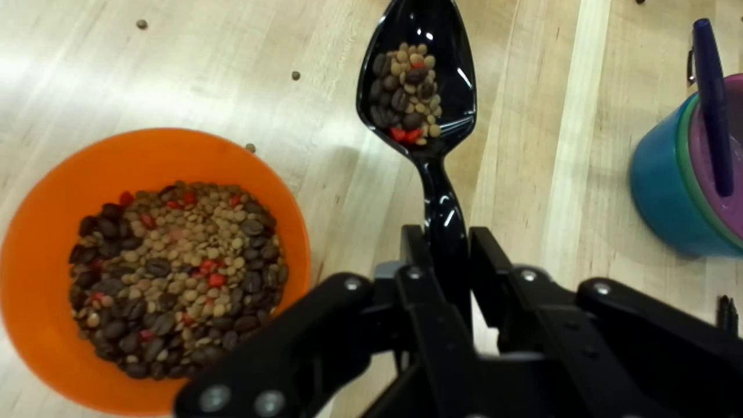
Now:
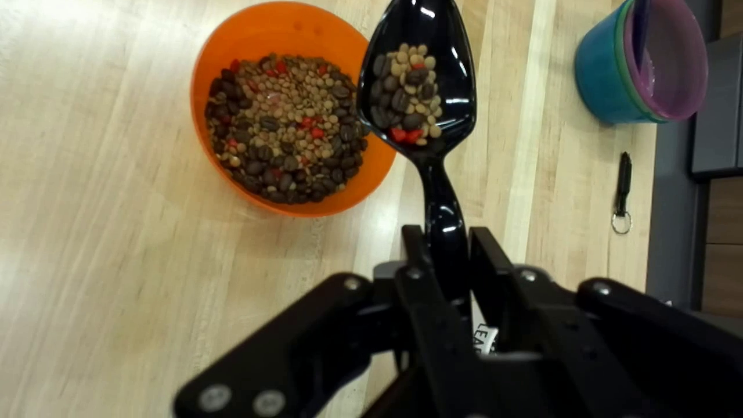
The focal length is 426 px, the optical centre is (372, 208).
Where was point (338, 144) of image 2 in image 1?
[238, 297]
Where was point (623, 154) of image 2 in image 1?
[722, 299]
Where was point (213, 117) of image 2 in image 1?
[81, 262]
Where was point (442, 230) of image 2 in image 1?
moved
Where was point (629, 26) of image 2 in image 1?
[697, 128]
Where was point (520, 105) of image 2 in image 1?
[542, 232]
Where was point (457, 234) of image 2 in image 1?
moved
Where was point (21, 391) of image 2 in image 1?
out of view
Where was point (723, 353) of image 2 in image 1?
on the gripper
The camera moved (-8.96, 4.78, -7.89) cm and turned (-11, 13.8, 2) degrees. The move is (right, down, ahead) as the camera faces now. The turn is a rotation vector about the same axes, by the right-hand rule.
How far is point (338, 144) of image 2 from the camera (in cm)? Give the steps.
Same point in image 1: (238, 297)
Lens distortion: small
Without the rotation = (238, 297) rotated by (11, -13.8, -2) degrees = (120, 226)
Disparity in x = 120 - 338 = -218 px
Pixels from centre = 120 - 372 = -252 px
Depth = (focal length * move right - pixels from centre * move ahead) / disparity = (426 * (-8.96) - (-252) * (-7.89)) / (-218) = (-3816.96 - 1988.28) / (-218) = -5805.24 / (-218) = 26.6 cm
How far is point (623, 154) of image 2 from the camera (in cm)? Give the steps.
Same point in image 1: (722, 299)
Lens distortion: small
Without the rotation = (722, 299) rotated by (11, -13.8, -2) degrees = (573, 200)
Disparity in x = 573 - 623 = -50 px
Pixels from centre = 573 - 372 = 201 px
Depth = (focal length * move right - pixels from centre * move ahead) / disparity = (426 * (-8.96) - 201 * (-7.89)) / (-50) = (-3816.96 - (-1585.89)) / (-50) = -2231.07 / (-50) = 44.6 cm
